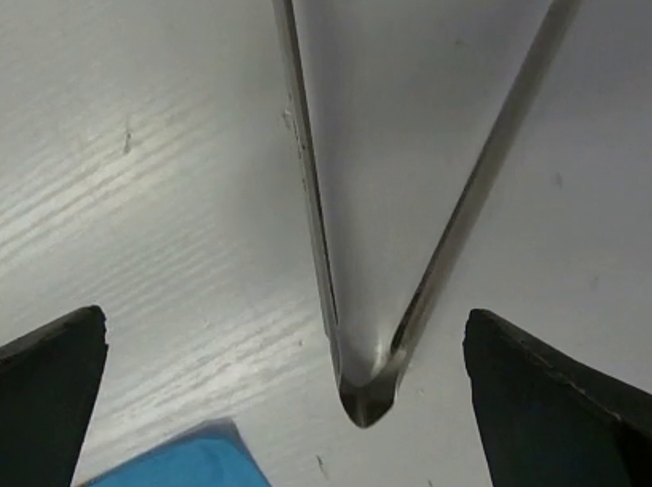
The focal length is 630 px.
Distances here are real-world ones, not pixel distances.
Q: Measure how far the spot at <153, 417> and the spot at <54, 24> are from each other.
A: ~5.7 inches.
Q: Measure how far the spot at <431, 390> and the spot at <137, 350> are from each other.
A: ~4.3 inches.
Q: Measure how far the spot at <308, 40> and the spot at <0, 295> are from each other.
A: ~5.6 inches.
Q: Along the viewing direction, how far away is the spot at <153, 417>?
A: ~9.4 inches.
